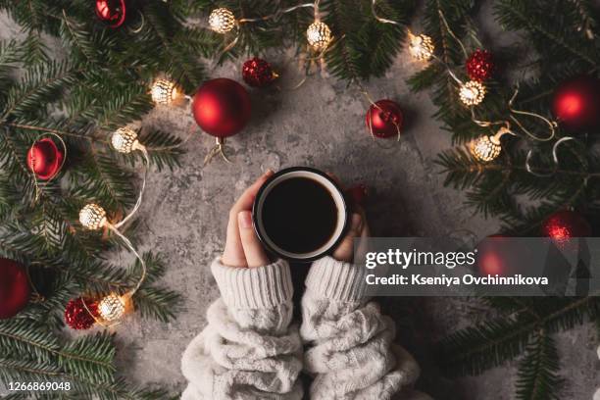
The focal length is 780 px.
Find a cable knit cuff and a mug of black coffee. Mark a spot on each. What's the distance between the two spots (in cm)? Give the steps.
Cable knit cuff: at (254, 284), depth ≈ 72.8 cm
Mug of black coffee: at (300, 214), depth ≈ 72.3 cm
Offset across the image ≈ 7.9 cm
Depth offset = 72.8 - 72.3 = 0.5 cm
Distance = √(offset across the image² + depth offset²) = √(7.9² + 0.5²) = 7.9 cm
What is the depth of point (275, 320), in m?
0.74
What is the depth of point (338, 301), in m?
0.74
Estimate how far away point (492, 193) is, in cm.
77.1
